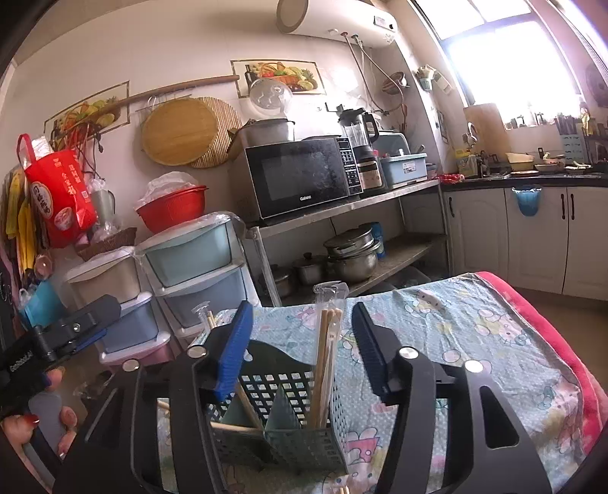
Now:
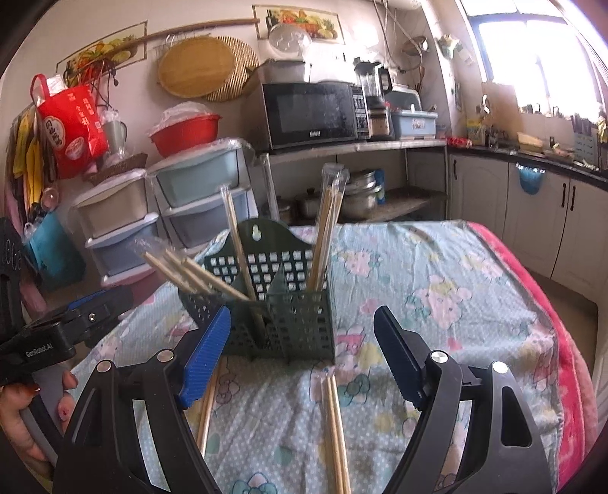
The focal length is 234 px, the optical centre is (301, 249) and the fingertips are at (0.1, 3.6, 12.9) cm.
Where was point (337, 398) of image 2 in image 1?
out of view
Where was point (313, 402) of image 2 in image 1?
out of view
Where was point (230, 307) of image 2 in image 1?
[229, 436]
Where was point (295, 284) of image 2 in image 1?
[298, 401]
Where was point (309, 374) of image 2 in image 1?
[321, 486]
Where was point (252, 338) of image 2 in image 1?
[257, 456]
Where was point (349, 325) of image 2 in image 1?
[361, 429]
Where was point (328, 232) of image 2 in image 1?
[330, 359]
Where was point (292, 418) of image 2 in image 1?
out of view
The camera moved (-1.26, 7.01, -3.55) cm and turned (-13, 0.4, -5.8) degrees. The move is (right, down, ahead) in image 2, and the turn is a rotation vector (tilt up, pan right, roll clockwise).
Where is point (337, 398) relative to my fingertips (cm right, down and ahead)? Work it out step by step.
In image 1: out of view, so can't triangulate
Depth ≈ 19.9 cm
Right of the camera ≈ 3.6 cm
Down from the camera ≈ 15.0 cm
Offset = (right, down, depth) - fingertips = (3.6, 15.0, 19.9) - (0.1, 3.6, 12.9) = (3.5, 11.4, 7.0) cm
Would closing now pinch that exact spot? no
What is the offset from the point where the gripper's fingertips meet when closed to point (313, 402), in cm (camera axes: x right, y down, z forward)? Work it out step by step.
In image 1: out of view, so can't triangulate
Depth ≈ 20.2 cm
Right of the camera ≈ 1.2 cm
Down from the camera ≈ 15.6 cm
Offset = (right, down, depth) - fingertips = (1.2, 15.6, 20.2) - (0.1, 3.6, 12.9) = (1.1, 12.0, 7.3) cm
Would closing now pinch that exact spot? no
